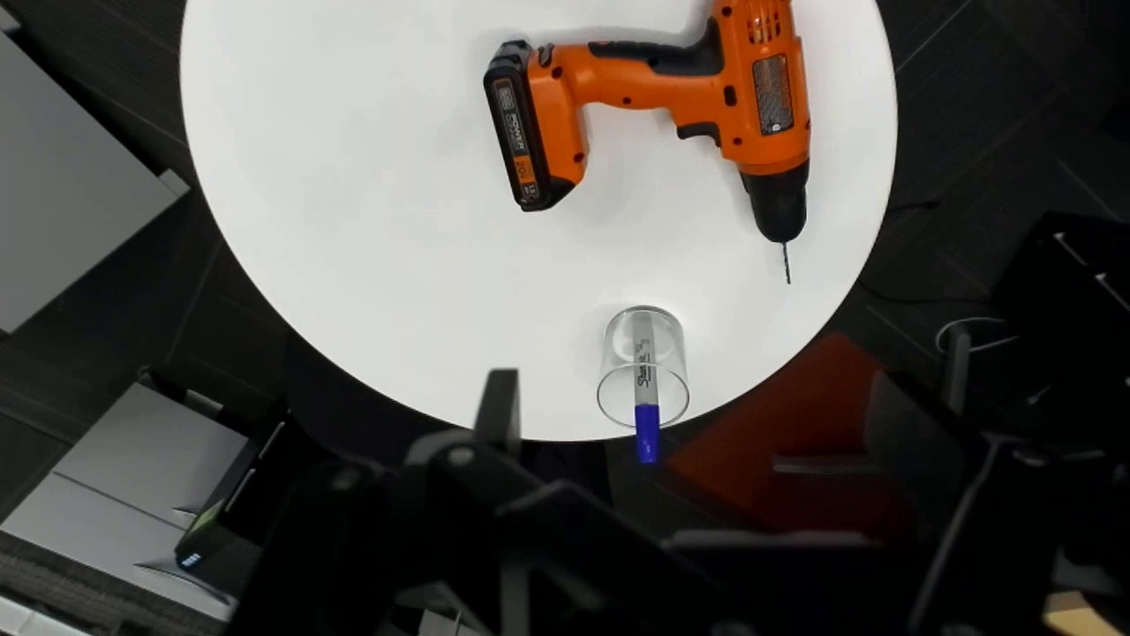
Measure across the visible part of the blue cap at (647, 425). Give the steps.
Real size ≈ 5.2 cm
Endpoints: (647, 405), (647, 463)
Size in the image = 463 − 405 = 58 px
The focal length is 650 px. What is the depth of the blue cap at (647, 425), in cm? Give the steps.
Depth = focal length × real size ÷ size in the image = 650 × 5.2 ÷ 58 = 58.3 cm
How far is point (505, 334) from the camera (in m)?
0.666
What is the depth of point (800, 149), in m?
0.469
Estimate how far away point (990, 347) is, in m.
1.484
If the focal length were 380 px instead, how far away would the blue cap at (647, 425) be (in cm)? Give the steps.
Depth = focal length × real size ÷ size in the image = 380 × 5.2 ÷ 58 = 34.1 cm
